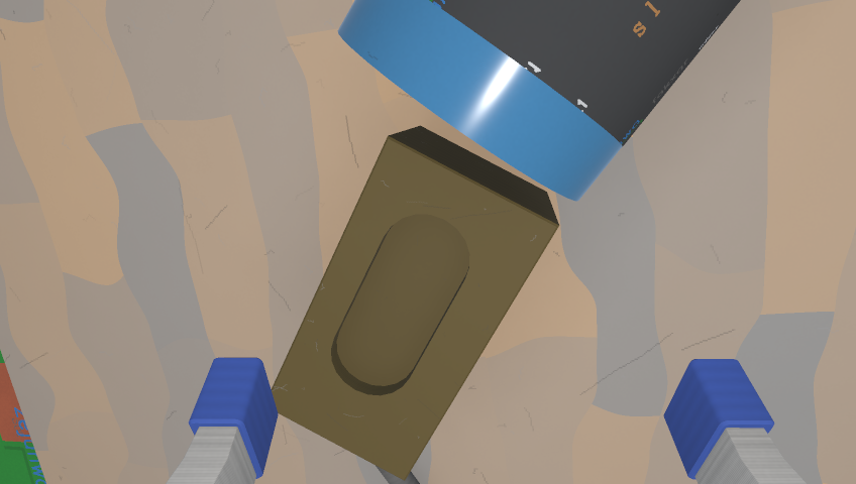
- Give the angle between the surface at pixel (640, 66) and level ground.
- roughly 42°
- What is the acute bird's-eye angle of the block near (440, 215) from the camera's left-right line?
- roughly 64°
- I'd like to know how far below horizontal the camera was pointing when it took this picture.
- roughly 72°
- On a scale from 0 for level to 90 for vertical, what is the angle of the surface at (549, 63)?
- roughly 13°
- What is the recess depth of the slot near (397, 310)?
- roughly 0.5 centimeters
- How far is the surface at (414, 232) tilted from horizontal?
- roughly 0°
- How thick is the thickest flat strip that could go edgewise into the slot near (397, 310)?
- roughly 2.2 centimeters
